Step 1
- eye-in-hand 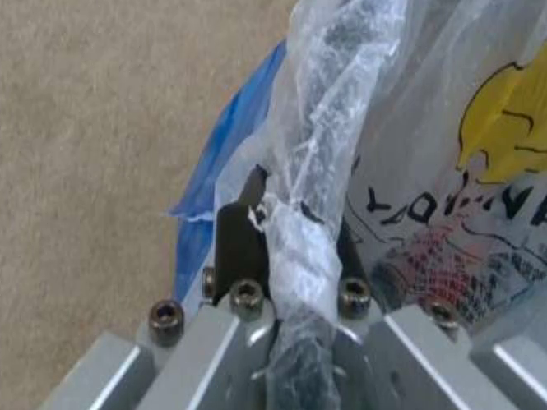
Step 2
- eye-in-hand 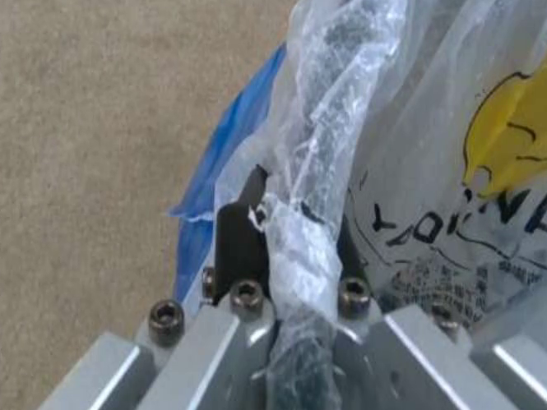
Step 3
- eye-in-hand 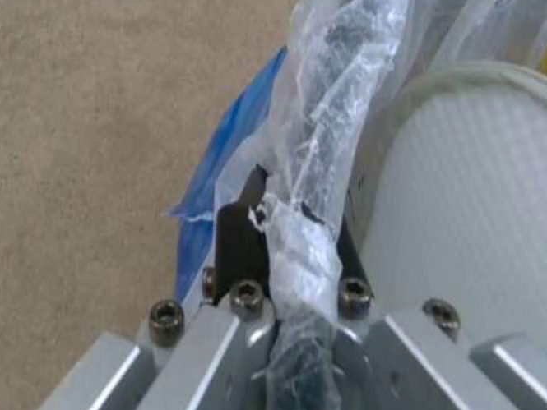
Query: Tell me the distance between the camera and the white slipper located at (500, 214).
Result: about 14.7 centimetres
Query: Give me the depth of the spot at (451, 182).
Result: about 15.6 centimetres
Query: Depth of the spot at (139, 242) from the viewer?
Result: about 40.2 centimetres
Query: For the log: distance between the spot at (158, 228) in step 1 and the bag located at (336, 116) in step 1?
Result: about 28.9 centimetres
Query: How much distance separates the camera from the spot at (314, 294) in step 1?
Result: about 9.6 centimetres
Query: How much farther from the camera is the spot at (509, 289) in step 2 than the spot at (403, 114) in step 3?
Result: 9.2 centimetres
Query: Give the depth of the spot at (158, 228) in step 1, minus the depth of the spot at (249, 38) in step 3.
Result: -16.7 centimetres
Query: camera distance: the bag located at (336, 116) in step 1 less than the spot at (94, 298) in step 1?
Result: yes
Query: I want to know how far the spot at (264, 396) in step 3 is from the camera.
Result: about 9.7 centimetres
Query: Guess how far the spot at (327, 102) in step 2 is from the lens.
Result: about 10.4 centimetres
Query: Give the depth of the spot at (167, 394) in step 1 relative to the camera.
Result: about 7.1 centimetres
